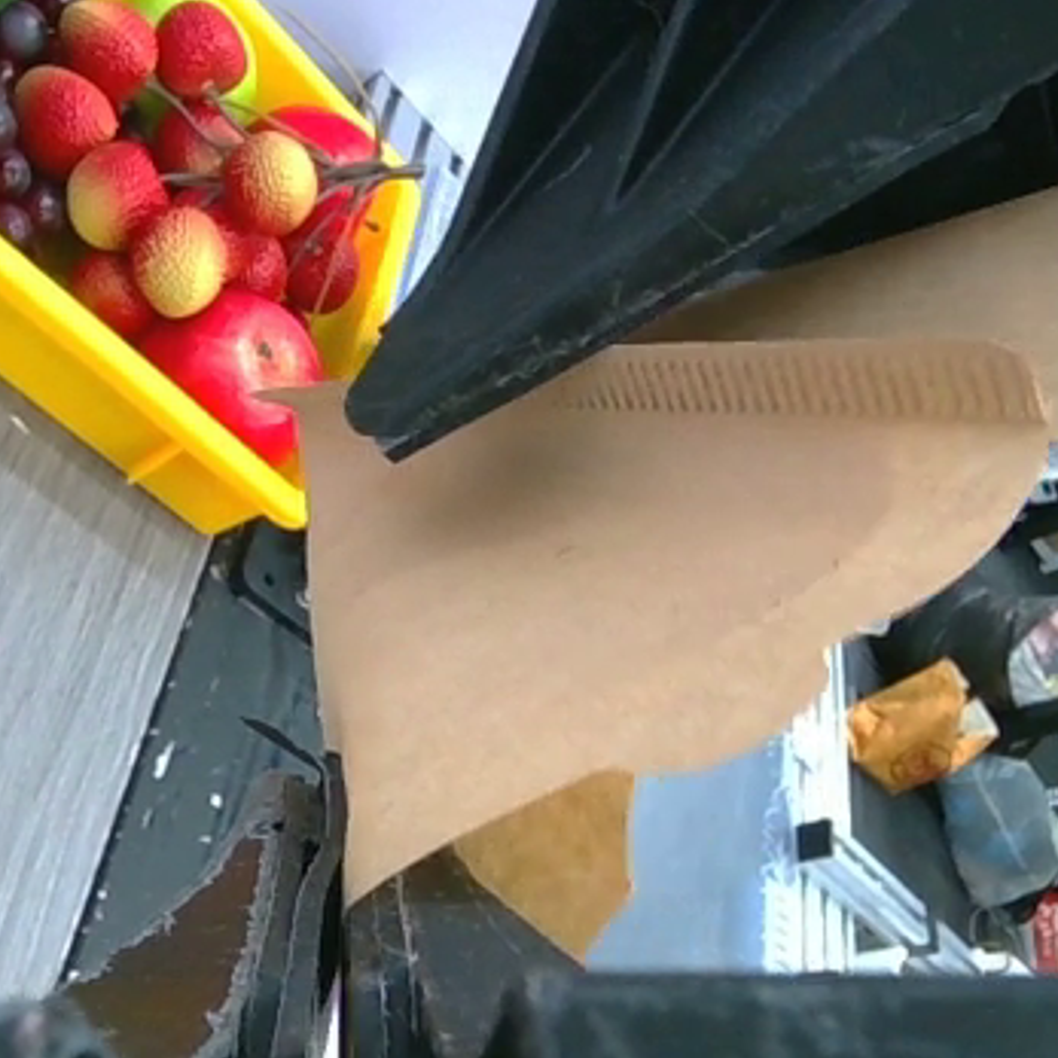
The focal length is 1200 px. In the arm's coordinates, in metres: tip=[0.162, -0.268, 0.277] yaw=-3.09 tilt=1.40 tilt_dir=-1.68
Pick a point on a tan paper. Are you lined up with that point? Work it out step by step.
Tan paper: pixel (599, 583)
Going straight down, the gripper lands at: (341, 796)
Offset right in the image ≈ 0.000 m
Offset up in the image ≈ 0.013 m
Image right, in the arm's axes = (cos(yaw), sin(yaw)) = (cos(-3.09), sin(-3.09)) = (-0.999, -0.052)
Image up, in the arm's axes = (-sin(yaw), cos(yaw)) = (0.052, -0.999)
Move = offset right · image right + offset up · image up = 0.000 · (-0.999, -0.052) + 0.013 · (0.052, -0.999) = (0.001, -0.013) m
Target = tip + move = (0.162, -0.268) + (0.001, -0.013) = (0.163, -0.281) m
Distance to move = √(0.001² + (-0.013)²) = 0.013 m
Lined up (within 0.02 m)? 0.013 < 0.02, so yes
